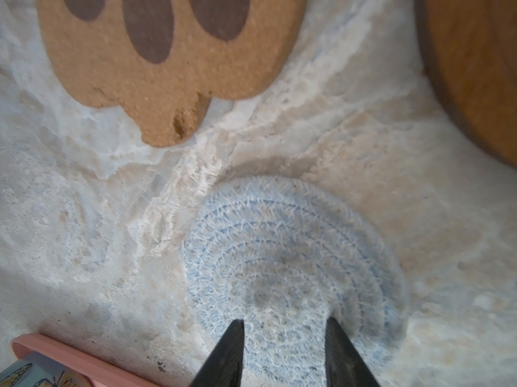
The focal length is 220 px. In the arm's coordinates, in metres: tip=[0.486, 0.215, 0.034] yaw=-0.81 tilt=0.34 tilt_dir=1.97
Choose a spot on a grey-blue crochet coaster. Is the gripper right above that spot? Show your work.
Grey-blue crochet coaster: at (283, 251)
Going straight down, the gripper lands at: (282, 318)
Offset right in the image ~ 0.000 m
Offset up in the image ~ 0.033 m
Image right, in the arm's axes = (cos(yaw), sin(yaw)) = (cos(-0.81), sin(-0.81)) = (0.689, -0.724)
Image up, in the arm's axes = (-sin(yaw), cos(yaw)) = (0.724, 0.689)
Move = offset right * image right + offset up * image up = 0.000 * (0.689, -0.724) + 0.033 * (0.724, 0.689) = (0.024, 0.023) m
Goal = tip + move = (0.486, 0.215) + (0.024, 0.023) = (0.510, 0.238) m
Distance to move = sqrt(0.024**2 + 0.023**2) = 0.033 m
Lined up (within 0.02 m)? 0.033 >= 0.02, so no
